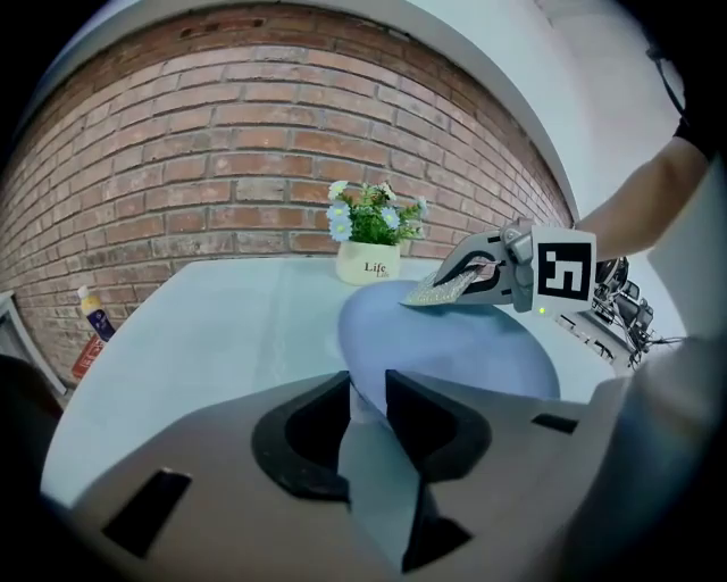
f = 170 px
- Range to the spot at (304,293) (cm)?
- The camera is 25.6 centimeters from the spot at (304,293).
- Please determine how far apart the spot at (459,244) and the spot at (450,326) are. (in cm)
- They're about 10.9 centimeters apart.
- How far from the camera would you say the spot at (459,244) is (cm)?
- 20.1 centimeters from the camera.
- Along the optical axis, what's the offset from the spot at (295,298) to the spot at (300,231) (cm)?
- My estimate is 14.3 centimeters.
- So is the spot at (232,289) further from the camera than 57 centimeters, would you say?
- no
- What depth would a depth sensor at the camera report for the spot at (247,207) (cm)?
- Looks like 31.3 centimeters.
